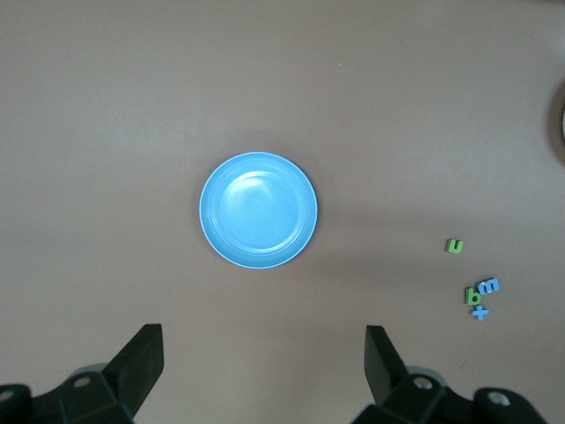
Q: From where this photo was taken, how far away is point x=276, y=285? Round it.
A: Close to 62 centimetres.
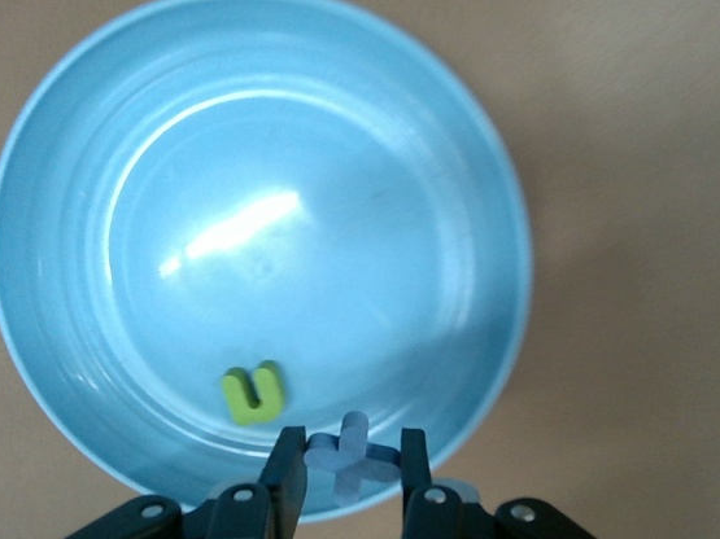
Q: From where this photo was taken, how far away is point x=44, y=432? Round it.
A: Close to 23 centimetres.
